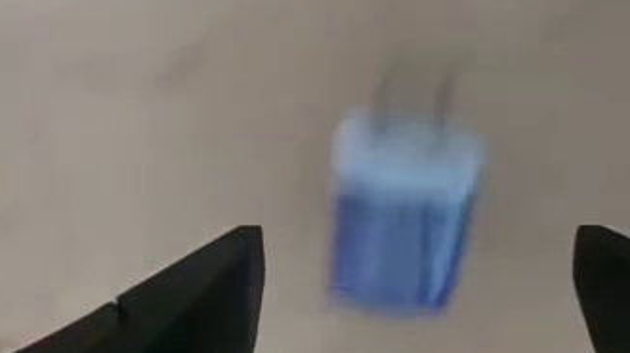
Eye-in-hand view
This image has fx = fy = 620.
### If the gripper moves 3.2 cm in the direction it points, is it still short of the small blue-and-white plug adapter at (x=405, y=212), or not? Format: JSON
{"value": false}

